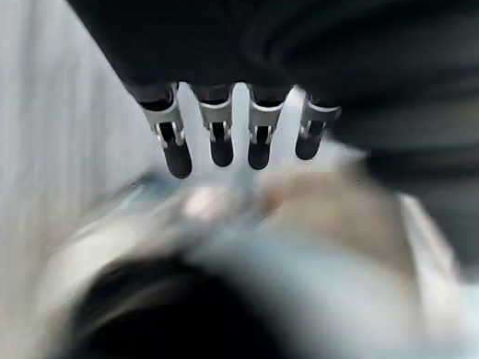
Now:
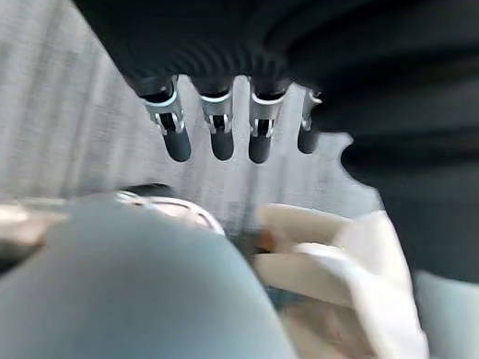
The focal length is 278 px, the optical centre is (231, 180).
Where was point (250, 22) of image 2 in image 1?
on the gripper
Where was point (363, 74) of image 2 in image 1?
on the gripper
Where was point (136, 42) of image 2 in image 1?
on the gripper
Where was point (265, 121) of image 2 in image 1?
on the gripper
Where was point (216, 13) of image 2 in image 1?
on the gripper
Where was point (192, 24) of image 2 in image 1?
on the gripper
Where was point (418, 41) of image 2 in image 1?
on the gripper
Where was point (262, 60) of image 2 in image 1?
on the gripper
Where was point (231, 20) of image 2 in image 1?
on the gripper
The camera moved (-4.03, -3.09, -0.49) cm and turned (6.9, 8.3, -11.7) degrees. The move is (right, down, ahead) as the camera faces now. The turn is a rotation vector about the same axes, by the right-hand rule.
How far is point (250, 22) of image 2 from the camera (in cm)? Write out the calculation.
Match in image 1: it moves with the camera, so can't triangulate
Depth by eye ≈ 6.4 cm
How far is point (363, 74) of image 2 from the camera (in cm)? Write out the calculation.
Match in image 1: it moves with the camera, so can't triangulate
Depth by eye ≈ 6.1 cm
